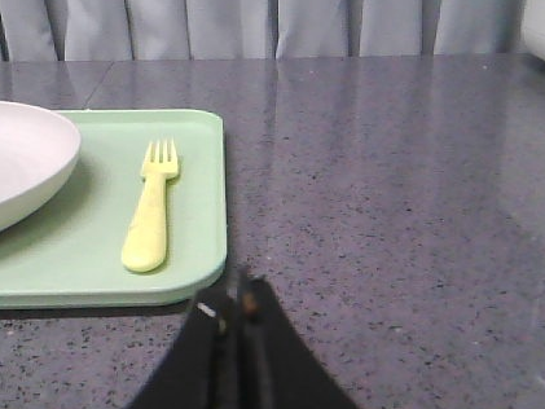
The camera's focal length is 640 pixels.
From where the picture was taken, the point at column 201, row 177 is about 16.5 inches away.
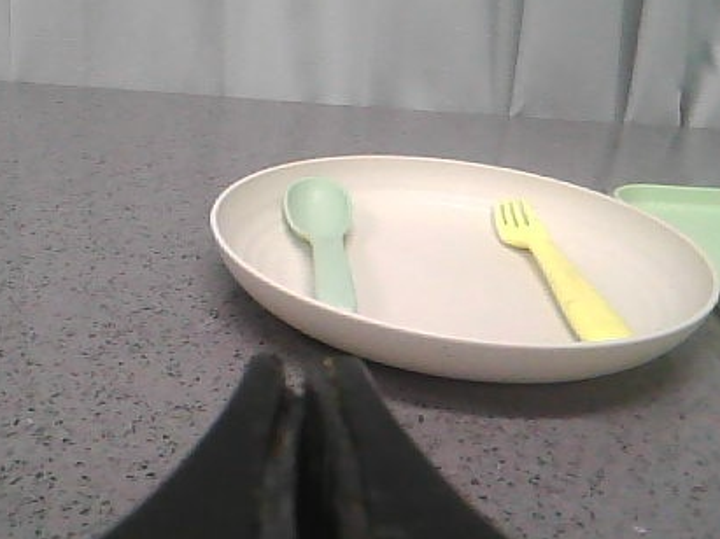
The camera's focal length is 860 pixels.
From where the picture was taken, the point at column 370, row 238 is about 17.5 inches away.
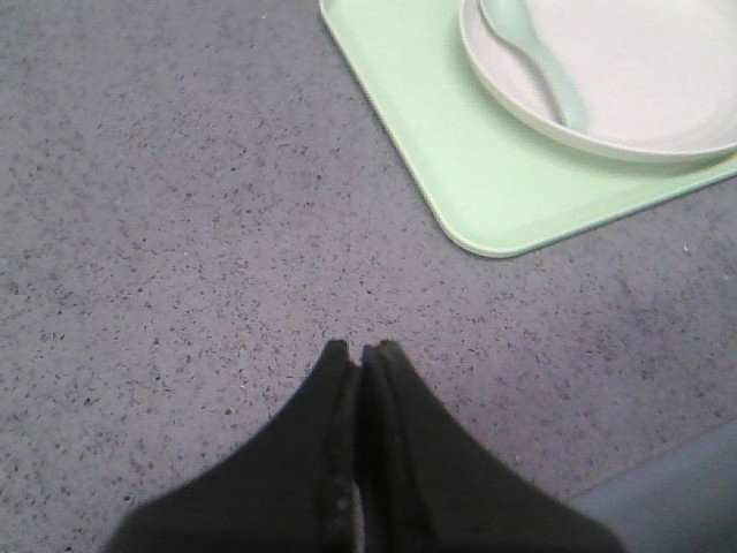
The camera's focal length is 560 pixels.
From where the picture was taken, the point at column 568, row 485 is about 10.3 inches away.
